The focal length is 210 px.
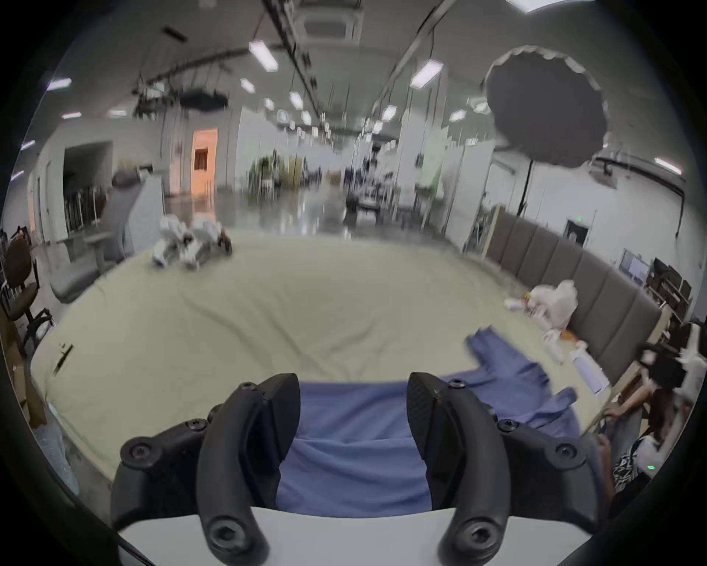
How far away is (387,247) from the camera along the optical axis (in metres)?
1.072

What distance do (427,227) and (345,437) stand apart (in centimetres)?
445.9

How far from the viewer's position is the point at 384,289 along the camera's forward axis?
0.678m

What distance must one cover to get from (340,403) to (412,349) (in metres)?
0.219

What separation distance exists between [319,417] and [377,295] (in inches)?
16.45

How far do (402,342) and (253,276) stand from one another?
49.0cm

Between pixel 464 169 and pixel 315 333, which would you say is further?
pixel 464 169

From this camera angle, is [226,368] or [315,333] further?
[315,333]

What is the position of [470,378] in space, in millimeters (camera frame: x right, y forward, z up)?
(254, 381, -209)

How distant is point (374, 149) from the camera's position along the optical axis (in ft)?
11.853

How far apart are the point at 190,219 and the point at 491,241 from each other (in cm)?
432.8

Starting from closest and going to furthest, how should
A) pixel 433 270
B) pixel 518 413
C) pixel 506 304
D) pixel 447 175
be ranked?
pixel 518 413
pixel 506 304
pixel 433 270
pixel 447 175

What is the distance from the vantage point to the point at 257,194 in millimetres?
5132

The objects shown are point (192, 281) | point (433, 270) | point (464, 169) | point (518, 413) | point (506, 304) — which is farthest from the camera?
point (464, 169)

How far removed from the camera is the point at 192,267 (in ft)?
1.994

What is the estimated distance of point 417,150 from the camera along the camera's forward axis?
5.033 m

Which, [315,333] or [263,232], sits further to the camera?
[263,232]

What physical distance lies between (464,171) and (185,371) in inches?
151.77

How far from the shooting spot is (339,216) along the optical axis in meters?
3.950

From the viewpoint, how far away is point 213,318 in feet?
1.387

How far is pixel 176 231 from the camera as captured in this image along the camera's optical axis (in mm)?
630

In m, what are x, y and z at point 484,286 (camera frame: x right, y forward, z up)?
(0.580, 0.815, -0.015)

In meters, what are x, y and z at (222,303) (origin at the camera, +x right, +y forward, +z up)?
(-0.347, 0.478, -0.053)
